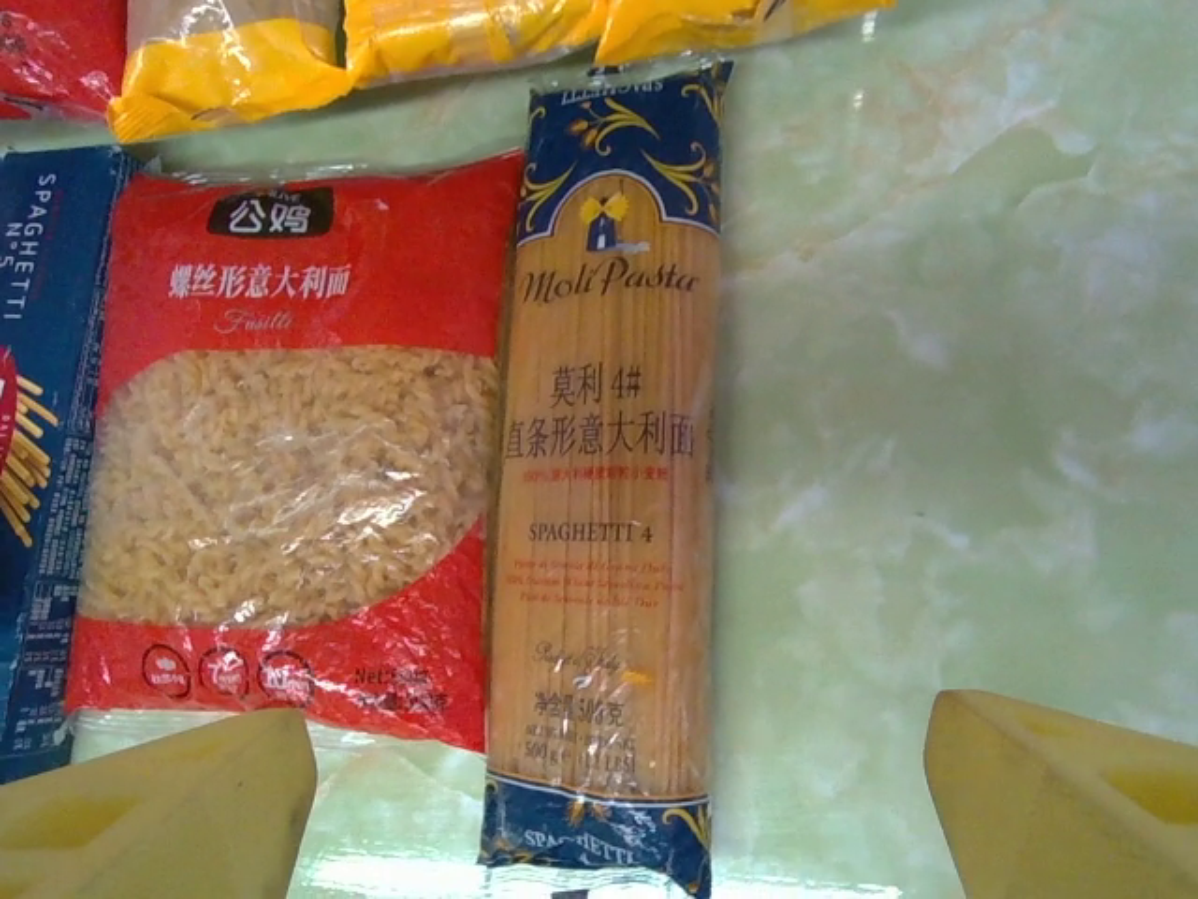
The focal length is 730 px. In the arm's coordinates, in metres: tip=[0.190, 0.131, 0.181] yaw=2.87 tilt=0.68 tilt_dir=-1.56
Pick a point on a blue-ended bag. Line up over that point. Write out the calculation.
Blue-ended bag: pixel (603, 487)
Where the gripper would land: (724, 655)
Offset right in the picture: about -0.034 m
Offset up in the picture: about 0.056 m
Picture right, in the arm's axes = (cos(yaw), sin(yaw)) = (cos(2.87), sin(2.87)) = (-0.963, 0.268)
Picture up, in the arm's axes = (-sin(yaw), cos(yaw)) = (-0.268, -0.963)
Move = offset right * picture right + offset up * picture up = -0.034 * (-0.963, 0.268) + 0.056 * (-0.268, -0.963) = (0.018, -0.063) m
New position = tip + move = (0.190, 0.131) + (0.018, -0.063) = (0.208, 0.068) m
Distance to move = sqrt(0.018^2 + (-0.063)^2) = 0.066 m
Lined up already (within 0.02 m)? 0.066 >= 0.02, so no
